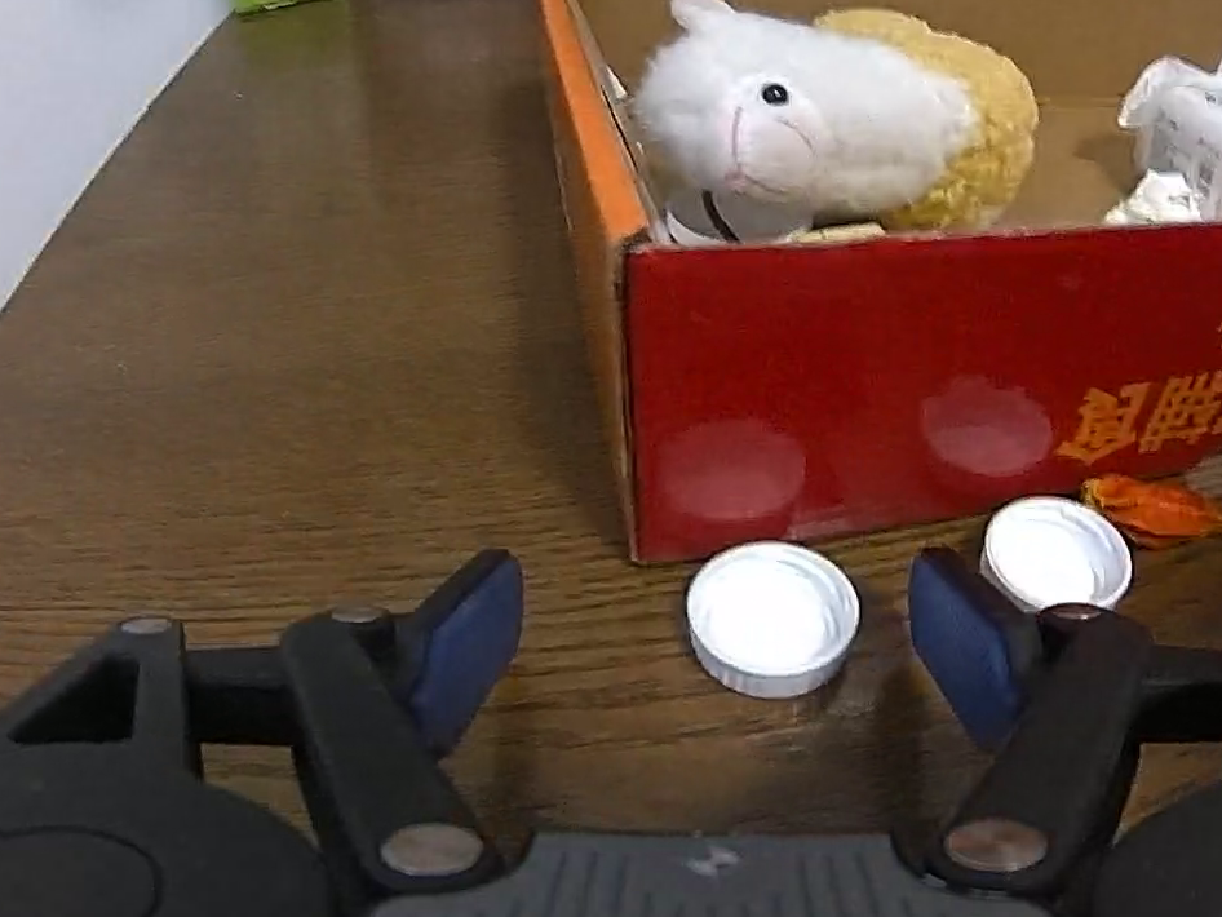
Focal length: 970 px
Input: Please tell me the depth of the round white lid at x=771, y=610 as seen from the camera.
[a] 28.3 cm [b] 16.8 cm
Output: b
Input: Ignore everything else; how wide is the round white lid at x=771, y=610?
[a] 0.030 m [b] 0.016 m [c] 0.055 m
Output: a
